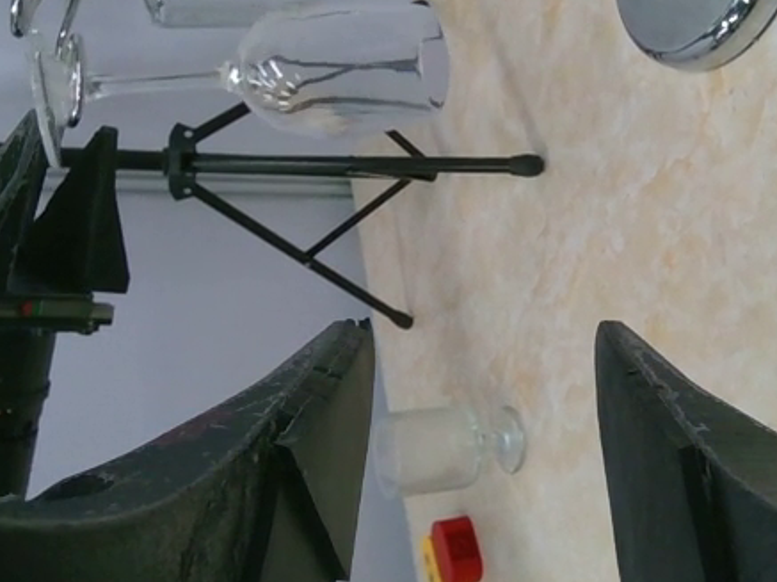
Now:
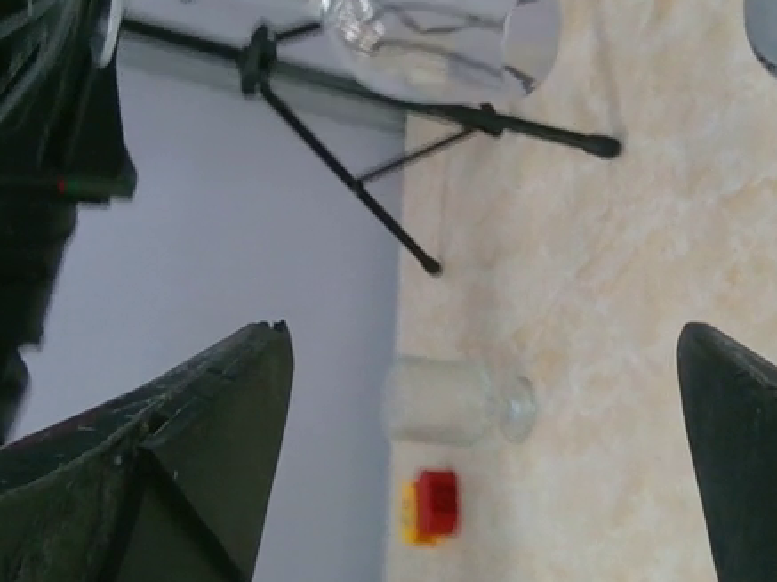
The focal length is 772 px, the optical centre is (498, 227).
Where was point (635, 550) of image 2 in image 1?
hidden
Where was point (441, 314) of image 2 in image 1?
[422, 363]
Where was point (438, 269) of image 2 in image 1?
[409, 322]
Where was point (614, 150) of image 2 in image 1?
[538, 166]
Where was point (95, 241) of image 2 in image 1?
[67, 374]
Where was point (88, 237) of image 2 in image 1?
[60, 372]
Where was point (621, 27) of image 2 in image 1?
[519, 49]
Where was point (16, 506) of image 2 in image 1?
on the gripper
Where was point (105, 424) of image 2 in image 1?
on the gripper
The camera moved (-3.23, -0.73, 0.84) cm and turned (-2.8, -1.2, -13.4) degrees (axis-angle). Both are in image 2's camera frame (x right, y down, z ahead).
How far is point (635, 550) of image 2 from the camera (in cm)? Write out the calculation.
Match in image 1: hidden, so can't triangulate
Depth ≈ 50.1 cm
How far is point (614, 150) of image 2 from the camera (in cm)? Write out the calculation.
Match in image 1: (538, 166)
Lens distortion: small
With the camera's turn undone = (538, 166) rotated by (2.8, 1.2, 13.4) degrees = (572, 141)
Shift in x = 572 - 614 = -42 px
Pixels from centre = 572 - 498 = 74 px
Depth = (focal length · move right - pixels from centre · move ahead) / shift = (772 · (-3.23) - 74 · 0.84) / (-42) = (-2493.56 - 62.16) / (-42) = -2555.72 / (-42) = 60.9 cm
